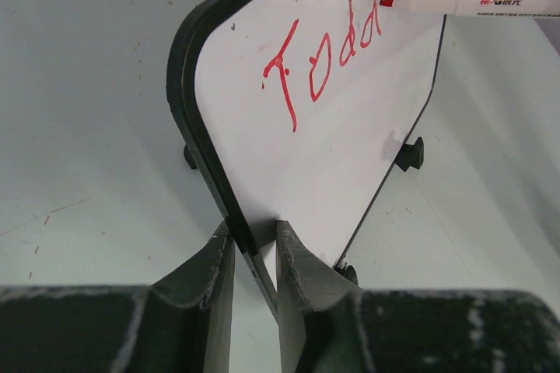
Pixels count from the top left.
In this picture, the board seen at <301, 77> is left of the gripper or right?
Right, that's it.
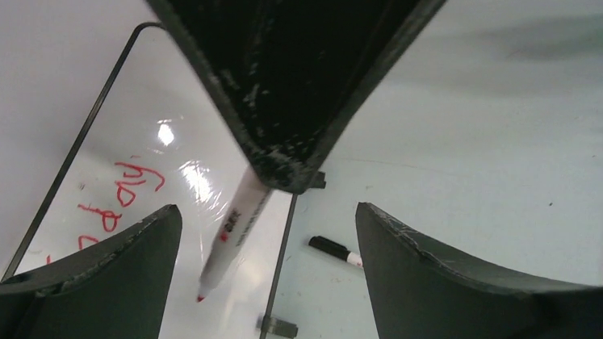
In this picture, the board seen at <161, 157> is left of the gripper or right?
Left, that's it.
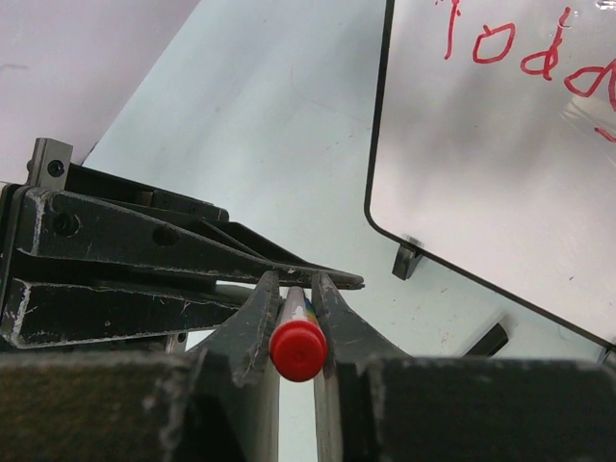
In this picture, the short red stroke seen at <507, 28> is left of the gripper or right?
Right, that's it.
